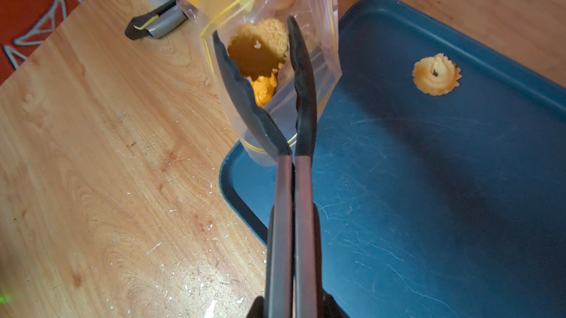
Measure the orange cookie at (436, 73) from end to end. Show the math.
Actual size ≈ 3.7 cm
Endpoints: (431, 56), (443, 94)
Size in pixels = √((443 − 431)² + (94 − 56)²) = 40 px
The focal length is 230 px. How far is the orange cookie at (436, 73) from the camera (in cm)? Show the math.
Depth = focal length × actual size ÷ size in pixels = 230 × 3.7 ÷ 40 = 21.3 cm
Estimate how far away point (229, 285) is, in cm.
23.3
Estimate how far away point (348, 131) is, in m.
0.235
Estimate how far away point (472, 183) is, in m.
0.203
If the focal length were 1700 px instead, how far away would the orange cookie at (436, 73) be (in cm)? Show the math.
Depth = focal length × actual size ÷ size in pixels = 1700 × 3.7 ÷ 40 = 157.2 cm
